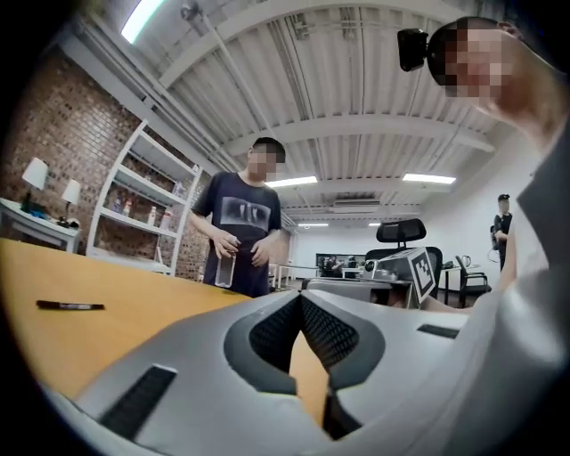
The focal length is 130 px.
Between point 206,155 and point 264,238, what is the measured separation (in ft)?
8.249

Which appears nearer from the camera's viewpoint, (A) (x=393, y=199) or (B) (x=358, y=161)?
(B) (x=358, y=161)

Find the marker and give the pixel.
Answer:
[70,305]

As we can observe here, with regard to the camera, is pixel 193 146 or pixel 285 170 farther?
pixel 285 170

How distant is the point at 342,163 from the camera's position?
2703mm

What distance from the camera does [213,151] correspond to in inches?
77.44

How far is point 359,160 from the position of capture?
255.4 cm

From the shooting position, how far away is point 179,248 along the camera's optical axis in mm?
1724

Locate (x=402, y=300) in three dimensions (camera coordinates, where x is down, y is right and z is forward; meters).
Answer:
(0.100, 0.139, 0.132)

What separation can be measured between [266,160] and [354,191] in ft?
10.085

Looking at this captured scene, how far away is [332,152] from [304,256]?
3.684m

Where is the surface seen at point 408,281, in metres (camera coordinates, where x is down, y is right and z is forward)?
(0.075, 0.146, 0.134)

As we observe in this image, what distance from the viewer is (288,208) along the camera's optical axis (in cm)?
496.9

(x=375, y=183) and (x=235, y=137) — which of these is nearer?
(x=235, y=137)

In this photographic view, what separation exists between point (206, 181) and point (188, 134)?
2.962ft

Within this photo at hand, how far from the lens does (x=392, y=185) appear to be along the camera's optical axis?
282.3 centimetres

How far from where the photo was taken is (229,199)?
2.053ft

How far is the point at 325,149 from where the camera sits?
2.379m
